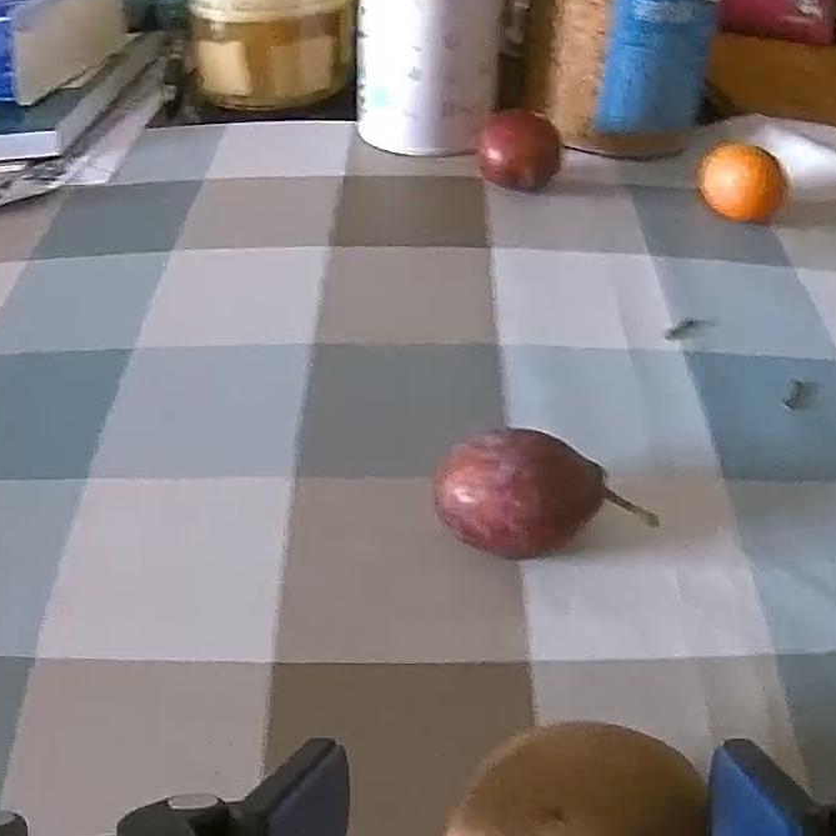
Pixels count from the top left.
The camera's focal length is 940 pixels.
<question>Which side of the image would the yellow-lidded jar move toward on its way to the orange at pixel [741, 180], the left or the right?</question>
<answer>right</answer>
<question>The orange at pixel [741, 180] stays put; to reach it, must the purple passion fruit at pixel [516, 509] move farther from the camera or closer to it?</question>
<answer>farther</answer>
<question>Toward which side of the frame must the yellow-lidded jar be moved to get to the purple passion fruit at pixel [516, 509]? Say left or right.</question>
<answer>right</answer>
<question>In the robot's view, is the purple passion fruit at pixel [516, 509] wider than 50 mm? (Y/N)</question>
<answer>N</answer>
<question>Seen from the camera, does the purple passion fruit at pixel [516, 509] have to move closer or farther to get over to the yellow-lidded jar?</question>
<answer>farther</answer>
